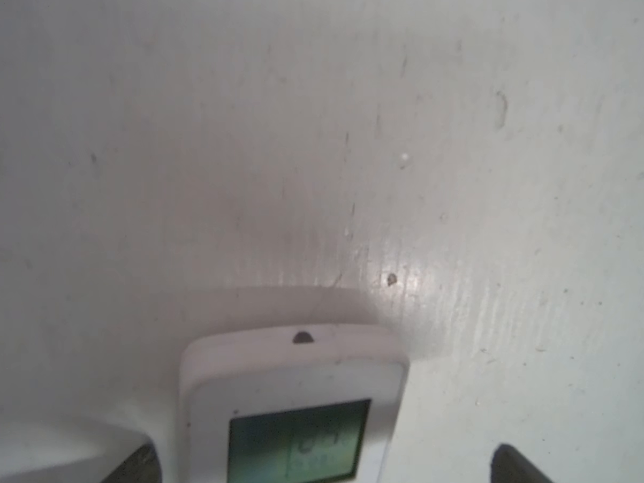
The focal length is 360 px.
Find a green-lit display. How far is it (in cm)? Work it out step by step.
Position in the image: (297, 448)
Opposite edges: (228, 462), (360, 443)
Apparent span = sqrt((360 - 228)^2 + (462 - 443)^2) = 133 px
True span ≈ 3.4 cm
Depth = focal length * true span / apparent span = 360 * 3.4 / 133 = 9.2 cm
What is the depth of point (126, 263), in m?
0.07
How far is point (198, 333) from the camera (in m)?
0.09
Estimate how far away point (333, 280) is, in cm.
9.2
